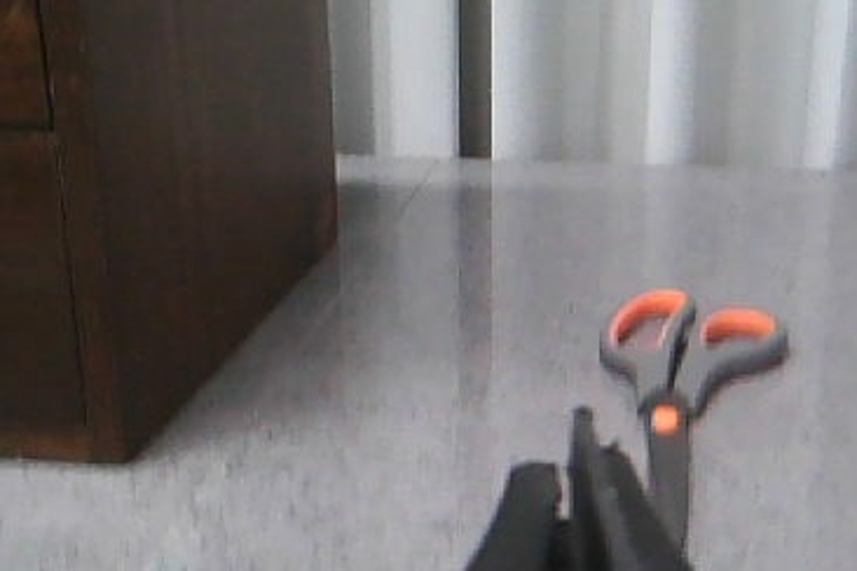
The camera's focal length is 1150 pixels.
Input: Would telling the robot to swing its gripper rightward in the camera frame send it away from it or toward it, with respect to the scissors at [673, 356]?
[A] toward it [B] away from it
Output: [A] toward it
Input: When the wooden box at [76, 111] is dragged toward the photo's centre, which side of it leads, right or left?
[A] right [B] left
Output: [A] right
